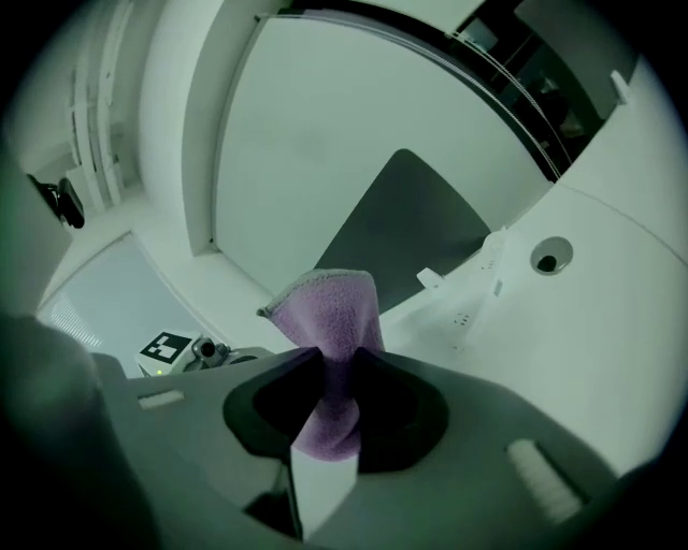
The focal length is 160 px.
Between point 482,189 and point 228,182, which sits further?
point 228,182

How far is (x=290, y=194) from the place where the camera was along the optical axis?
0.564 metres

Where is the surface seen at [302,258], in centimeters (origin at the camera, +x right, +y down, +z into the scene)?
(-17.9, -6.6, 73.6)

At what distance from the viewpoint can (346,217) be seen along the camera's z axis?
0.539m

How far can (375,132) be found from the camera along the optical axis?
1.167 ft

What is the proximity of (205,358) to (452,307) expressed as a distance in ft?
1.281

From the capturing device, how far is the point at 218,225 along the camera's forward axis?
86.0cm

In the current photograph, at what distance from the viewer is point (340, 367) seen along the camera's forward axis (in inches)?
3.69

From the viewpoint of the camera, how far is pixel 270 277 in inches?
37.08

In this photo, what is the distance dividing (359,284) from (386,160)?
1.449ft

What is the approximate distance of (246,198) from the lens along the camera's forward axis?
65.1cm

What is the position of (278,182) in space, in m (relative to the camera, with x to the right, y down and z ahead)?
(-0.237, -0.344, 0.549)

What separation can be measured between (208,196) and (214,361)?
0.981m

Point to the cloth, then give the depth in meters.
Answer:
(327,317), 0.099 meters

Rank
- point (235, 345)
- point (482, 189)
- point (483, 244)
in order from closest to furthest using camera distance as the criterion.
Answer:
point (483, 244) → point (482, 189) → point (235, 345)

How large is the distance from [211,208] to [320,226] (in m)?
0.775

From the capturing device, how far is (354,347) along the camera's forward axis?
9.6 centimetres

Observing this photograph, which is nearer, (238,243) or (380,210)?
(380,210)
